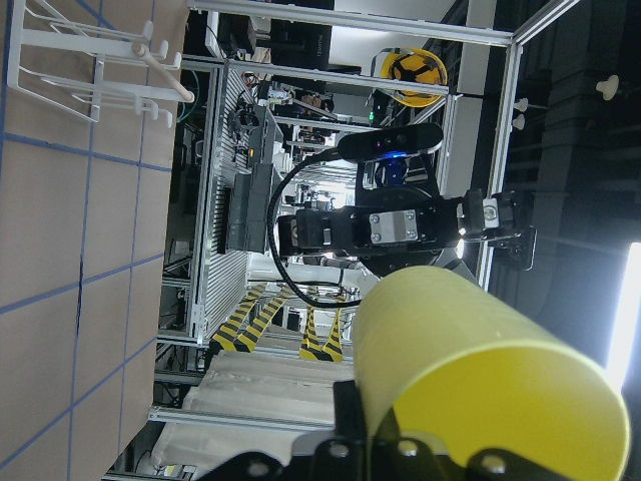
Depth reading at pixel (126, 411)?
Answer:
Close to 1179 millimetres.
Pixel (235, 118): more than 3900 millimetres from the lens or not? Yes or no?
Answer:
no
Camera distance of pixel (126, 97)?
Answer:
That's 861 millimetres.
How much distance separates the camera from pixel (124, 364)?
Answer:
That's 1134 millimetres.
